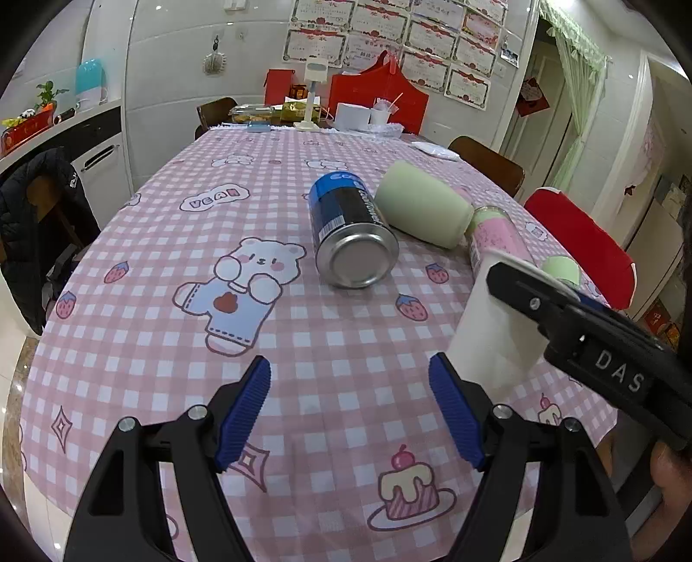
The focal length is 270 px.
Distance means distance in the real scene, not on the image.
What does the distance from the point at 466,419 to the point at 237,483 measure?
11.9 centimetres

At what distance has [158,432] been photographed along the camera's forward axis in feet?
0.21

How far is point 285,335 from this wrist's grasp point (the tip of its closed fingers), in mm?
68

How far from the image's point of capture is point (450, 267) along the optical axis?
0.28 metres

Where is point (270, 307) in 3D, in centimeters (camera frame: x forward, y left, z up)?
(19.7, 5.9, -1.5)

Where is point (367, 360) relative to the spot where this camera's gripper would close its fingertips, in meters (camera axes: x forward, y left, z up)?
(0.050, -0.014, -0.015)

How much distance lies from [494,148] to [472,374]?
1702mm

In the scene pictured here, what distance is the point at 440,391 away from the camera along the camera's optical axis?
0.333ft

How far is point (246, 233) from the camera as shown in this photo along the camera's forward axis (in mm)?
260

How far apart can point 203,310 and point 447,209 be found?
9.93 inches

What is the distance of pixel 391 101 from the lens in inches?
35.57

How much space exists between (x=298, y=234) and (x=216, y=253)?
8.9 cm

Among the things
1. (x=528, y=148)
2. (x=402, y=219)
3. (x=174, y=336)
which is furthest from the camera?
(x=528, y=148)

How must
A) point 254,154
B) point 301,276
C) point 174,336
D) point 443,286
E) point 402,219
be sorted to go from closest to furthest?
point 174,336 → point 301,276 → point 443,286 → point 402,219 → point 254,154

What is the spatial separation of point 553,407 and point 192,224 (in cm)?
41.0

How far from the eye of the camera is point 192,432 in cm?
6.2

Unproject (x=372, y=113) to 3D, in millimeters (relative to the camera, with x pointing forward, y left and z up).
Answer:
(795, -86, 619)

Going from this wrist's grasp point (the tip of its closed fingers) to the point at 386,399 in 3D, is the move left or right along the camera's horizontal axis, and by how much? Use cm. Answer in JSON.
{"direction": "right", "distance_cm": 2.5}

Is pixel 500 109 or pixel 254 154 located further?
pixel 500 109

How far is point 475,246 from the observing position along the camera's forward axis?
0.26 metres

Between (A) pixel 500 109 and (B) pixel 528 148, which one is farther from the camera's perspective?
(B) pixel 528 148

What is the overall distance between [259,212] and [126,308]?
0.18 m

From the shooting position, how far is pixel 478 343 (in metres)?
0.14

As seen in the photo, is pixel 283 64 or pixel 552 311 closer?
pixel 552 311

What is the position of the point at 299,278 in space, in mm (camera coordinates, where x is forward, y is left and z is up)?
(227, 42, 9)

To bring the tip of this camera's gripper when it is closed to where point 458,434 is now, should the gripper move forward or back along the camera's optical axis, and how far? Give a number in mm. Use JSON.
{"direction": "back", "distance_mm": 52}

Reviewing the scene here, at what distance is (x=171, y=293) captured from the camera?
184 mm
